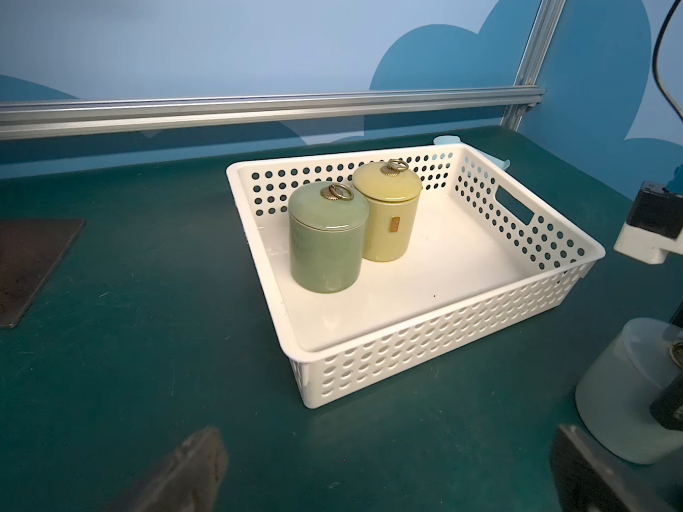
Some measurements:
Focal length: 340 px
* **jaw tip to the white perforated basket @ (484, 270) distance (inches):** 13.6
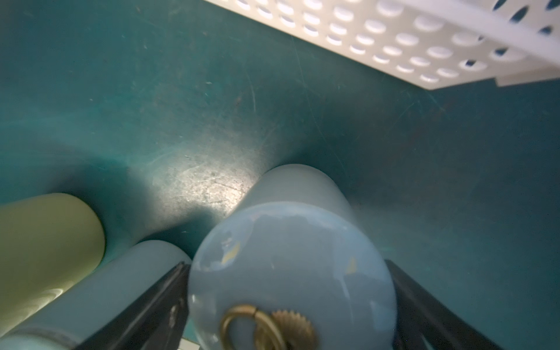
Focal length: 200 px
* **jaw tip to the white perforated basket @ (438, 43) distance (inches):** 5.0
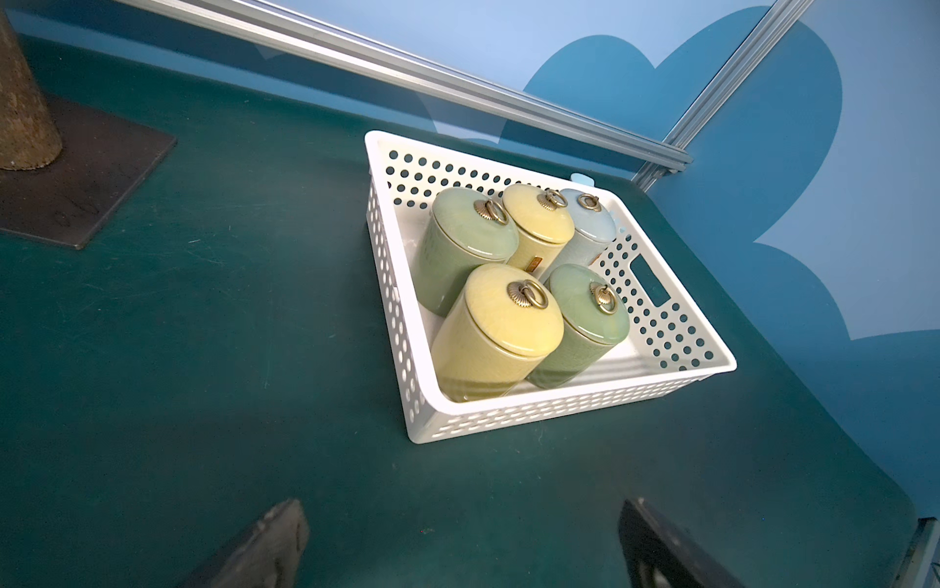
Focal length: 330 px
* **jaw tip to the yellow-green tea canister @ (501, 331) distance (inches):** 4.9
